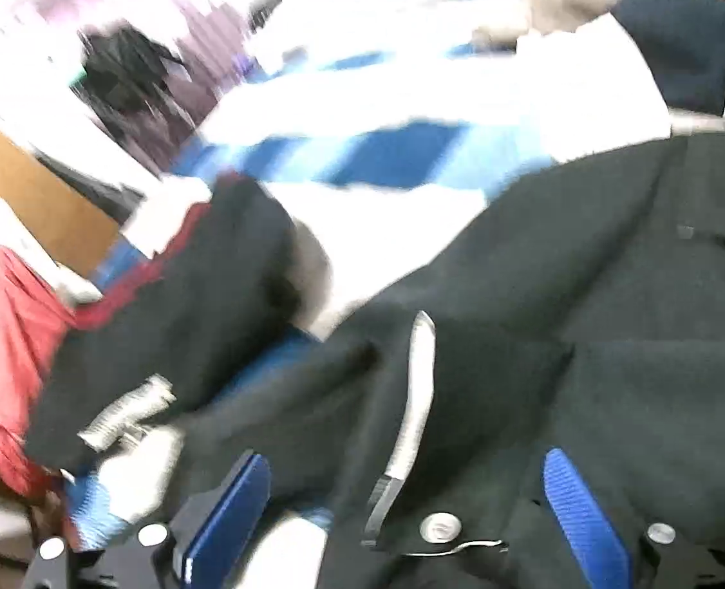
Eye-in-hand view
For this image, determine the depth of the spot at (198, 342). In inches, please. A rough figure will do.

15 inches from the camera.

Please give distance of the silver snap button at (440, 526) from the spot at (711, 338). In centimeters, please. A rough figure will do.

Best guess: 20 centimeters.

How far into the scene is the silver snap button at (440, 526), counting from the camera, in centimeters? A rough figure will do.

That's 19 centimeters.

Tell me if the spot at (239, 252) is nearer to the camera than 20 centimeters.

no

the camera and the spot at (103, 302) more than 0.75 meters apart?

no

